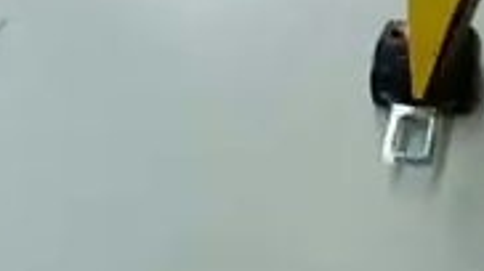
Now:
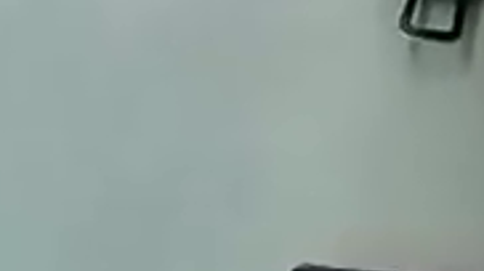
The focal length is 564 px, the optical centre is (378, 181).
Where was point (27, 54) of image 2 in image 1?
[66, 146]
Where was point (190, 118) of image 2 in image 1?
[182, 220]
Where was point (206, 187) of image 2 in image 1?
out of view
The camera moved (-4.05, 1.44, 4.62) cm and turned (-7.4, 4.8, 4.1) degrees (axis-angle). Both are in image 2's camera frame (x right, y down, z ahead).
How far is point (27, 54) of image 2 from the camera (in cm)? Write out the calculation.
Same point in image 1: (66, 146)
Lens distortion: too large to triangulate
Depth: about 20.1 cm
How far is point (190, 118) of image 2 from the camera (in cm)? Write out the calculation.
Same point in image 1: (182, 220)
Lens distortion: too large to triangulate
Depth: about 17.8 cm
